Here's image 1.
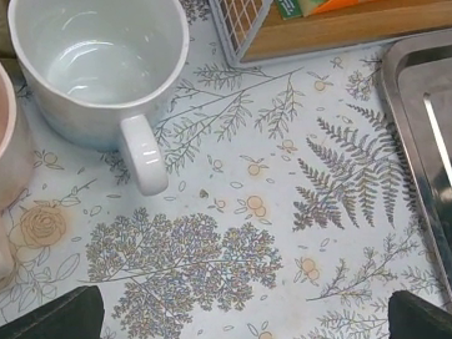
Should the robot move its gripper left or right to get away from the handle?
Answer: Right.
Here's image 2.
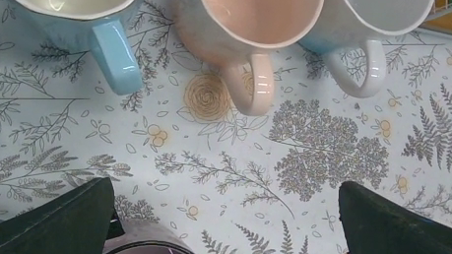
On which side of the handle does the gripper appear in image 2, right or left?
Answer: Right.
